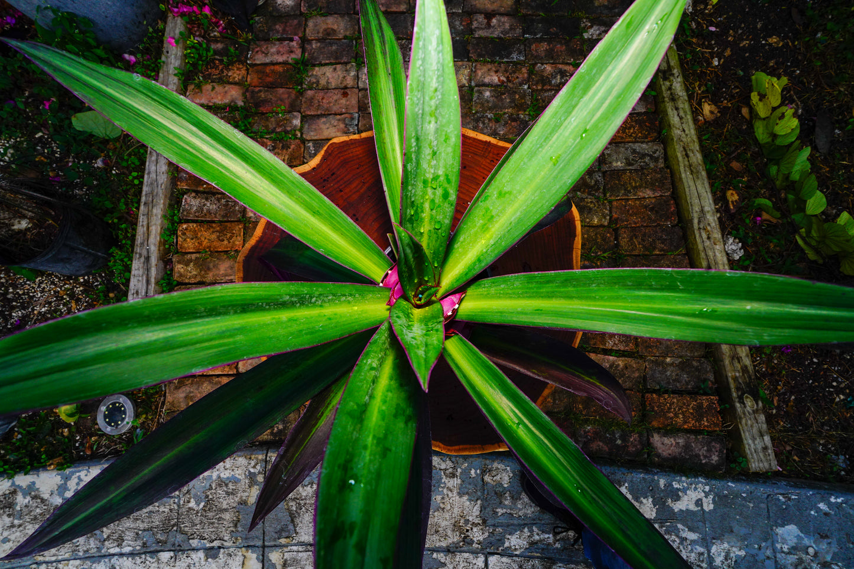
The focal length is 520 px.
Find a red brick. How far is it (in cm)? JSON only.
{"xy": [683, 412], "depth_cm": 137.6}
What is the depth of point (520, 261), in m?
0.999
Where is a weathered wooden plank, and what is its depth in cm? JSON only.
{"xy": [710, 259], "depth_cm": 142.6}
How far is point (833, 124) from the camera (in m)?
1.650
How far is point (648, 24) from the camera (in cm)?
66.0
